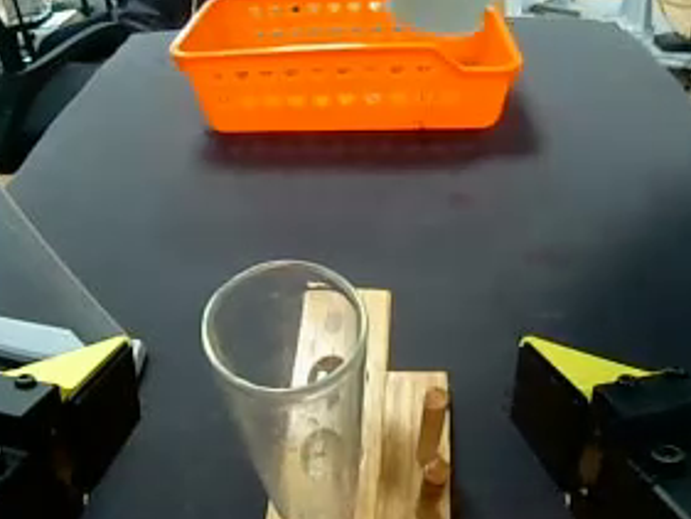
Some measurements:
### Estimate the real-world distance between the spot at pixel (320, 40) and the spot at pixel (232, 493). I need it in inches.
17.2 inches.

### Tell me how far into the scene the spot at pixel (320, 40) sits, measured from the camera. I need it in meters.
0.507 meters.

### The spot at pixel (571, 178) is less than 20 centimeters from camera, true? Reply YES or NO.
NO.

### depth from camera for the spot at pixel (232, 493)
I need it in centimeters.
24.6 centimeters.

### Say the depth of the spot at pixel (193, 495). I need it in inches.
9.7 inches.

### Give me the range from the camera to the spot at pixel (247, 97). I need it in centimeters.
42.1 centimeters.

